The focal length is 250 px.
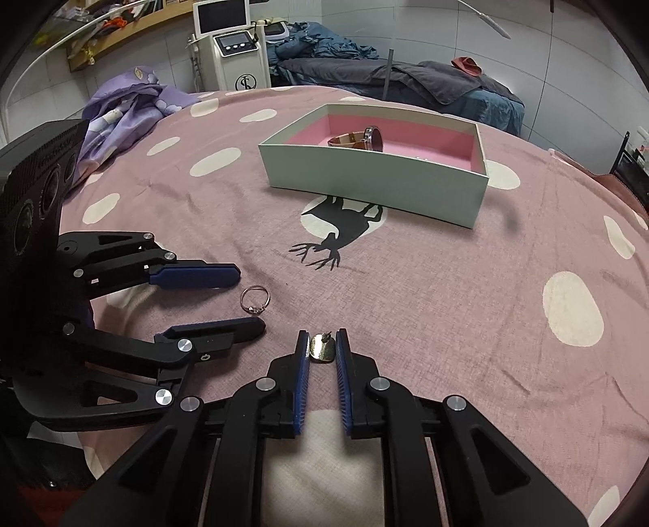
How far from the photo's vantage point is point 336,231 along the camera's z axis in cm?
18.3

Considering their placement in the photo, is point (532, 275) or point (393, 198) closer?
point (532, 275)

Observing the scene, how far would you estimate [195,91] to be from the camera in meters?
1.092

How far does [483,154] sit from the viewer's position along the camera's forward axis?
155 mm

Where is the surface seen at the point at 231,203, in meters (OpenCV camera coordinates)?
(-0.087, -0.065, 0.214)

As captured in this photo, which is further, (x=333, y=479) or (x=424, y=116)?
(x=424, y=116)

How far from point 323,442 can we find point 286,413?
3.7cm

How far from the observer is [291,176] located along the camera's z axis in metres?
0.216

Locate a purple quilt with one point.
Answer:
(121,106)

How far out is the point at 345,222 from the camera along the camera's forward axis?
189mm

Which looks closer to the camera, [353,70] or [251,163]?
[251,163]

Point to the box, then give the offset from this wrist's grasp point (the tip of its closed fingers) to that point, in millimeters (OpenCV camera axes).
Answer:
[377,187], offset (41, -104, 56)

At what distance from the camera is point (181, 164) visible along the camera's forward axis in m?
0.281

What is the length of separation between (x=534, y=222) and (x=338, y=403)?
222 mm

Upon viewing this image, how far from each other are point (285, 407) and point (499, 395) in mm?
102

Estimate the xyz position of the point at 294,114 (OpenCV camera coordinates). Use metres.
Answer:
(-0.052, -0.276, 0.368)

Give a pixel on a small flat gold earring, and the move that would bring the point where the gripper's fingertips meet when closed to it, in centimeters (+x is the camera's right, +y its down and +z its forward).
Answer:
[322, 348], offset (-0.2, 0.1, -0.8)

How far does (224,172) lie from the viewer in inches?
9.92

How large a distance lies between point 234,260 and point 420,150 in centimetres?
24.5

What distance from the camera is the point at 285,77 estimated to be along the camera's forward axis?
133.4 centimetres
